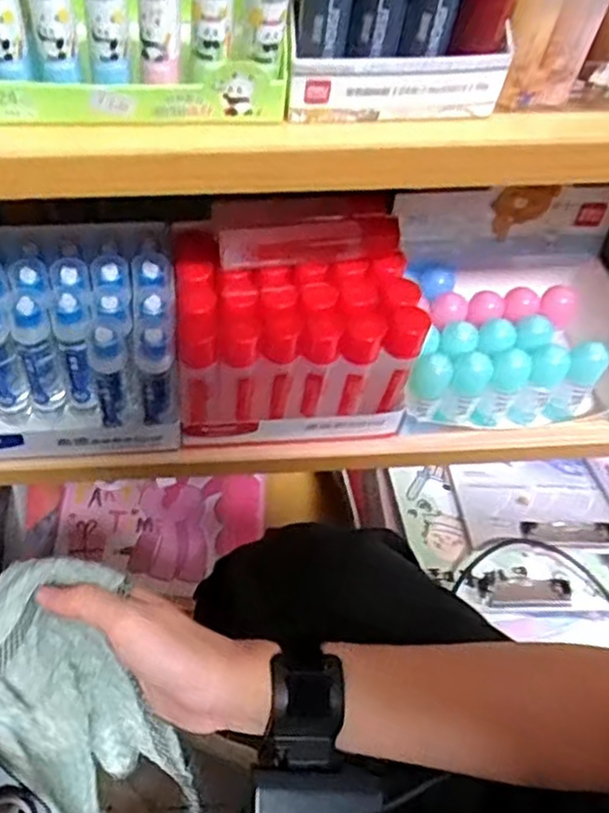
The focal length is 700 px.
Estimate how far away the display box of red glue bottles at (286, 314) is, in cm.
52.3
